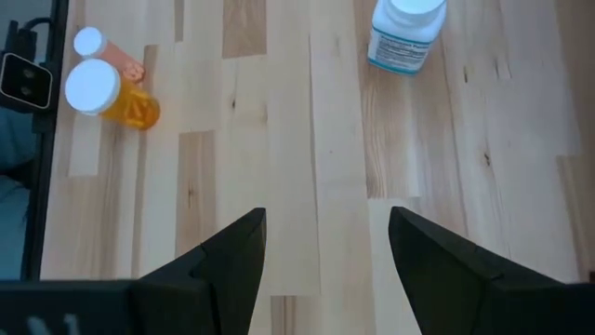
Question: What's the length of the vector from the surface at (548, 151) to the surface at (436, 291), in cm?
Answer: ~24.8 cm.

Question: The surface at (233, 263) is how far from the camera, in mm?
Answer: ~71 mm.

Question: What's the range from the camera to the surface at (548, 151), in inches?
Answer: ~9.7 in.

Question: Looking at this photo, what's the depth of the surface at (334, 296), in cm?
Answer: ~25.4 cm.

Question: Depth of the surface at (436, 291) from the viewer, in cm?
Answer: ~7.4 cm.

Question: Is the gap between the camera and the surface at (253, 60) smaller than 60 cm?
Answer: Yes.

